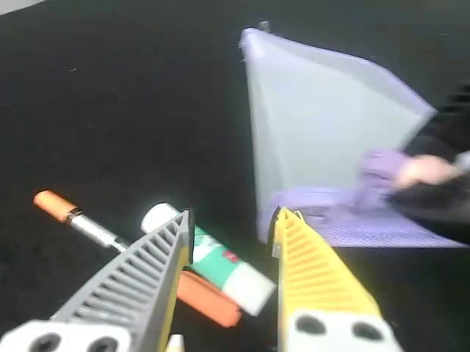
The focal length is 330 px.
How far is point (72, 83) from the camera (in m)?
0.304
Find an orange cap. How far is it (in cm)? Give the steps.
Pixel: (48, 201)
Endpoints: (48, 212), (59, 197)
Size in pixels = √((59 - 48)² + (212 - 197)²) = 19 px
Physical size ≈ 1.2 cm
Depth = focal length · physical size / size in pixels = 330 · 1.2 / 19 = 20.8 cm
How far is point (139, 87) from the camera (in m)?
0.307
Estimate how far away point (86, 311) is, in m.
0.078
